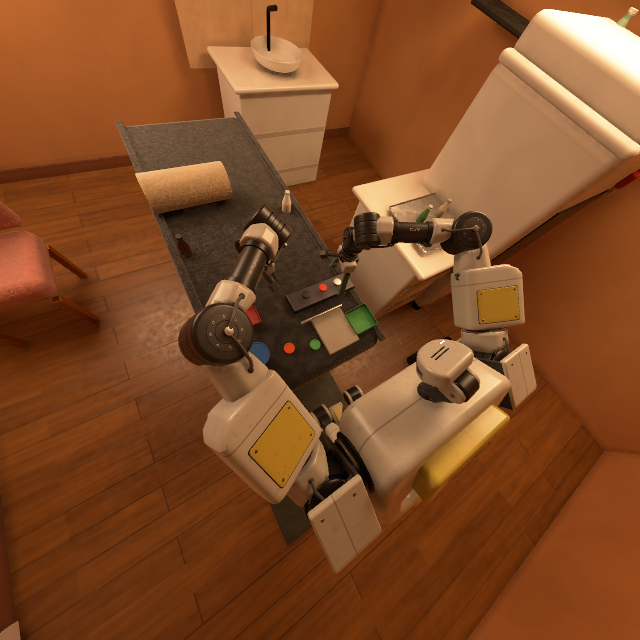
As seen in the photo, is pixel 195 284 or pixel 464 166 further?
pixel 464 166

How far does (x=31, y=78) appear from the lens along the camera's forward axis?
5.111 feet

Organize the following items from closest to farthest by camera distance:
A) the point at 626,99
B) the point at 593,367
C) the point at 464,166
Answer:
1. the point at 626,99
2. the point at 464,166
3. the point at 593,367

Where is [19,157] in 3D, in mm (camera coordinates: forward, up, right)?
(1835, 1308, -2419)

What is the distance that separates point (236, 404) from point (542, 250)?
2514 millimetres

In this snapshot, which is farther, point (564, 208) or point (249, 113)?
point (249, 113)

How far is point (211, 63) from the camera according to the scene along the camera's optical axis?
183.2 centimetres

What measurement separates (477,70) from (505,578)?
362.3 cm

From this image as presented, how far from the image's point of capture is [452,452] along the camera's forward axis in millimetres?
450

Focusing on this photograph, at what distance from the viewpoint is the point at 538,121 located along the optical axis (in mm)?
1034

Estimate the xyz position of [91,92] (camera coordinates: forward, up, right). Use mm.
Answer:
(1735, 1732, -1739)

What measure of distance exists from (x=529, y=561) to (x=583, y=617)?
1.199 ft

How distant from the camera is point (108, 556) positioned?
120.7cm

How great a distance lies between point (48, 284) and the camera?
1.26 m

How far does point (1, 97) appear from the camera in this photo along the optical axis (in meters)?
1.56

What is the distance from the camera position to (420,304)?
211.2 cm

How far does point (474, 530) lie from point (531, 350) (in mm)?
1631

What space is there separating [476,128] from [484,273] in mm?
1174

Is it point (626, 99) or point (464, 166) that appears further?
point (464, 166)

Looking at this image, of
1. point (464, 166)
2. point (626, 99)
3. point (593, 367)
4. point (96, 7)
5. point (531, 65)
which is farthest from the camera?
point (593, 367)

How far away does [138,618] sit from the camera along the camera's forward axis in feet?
3.76

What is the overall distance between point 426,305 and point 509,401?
177.2 centimetres

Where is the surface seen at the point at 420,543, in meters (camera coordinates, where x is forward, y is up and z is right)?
(1.490, -1.461, 0.657)
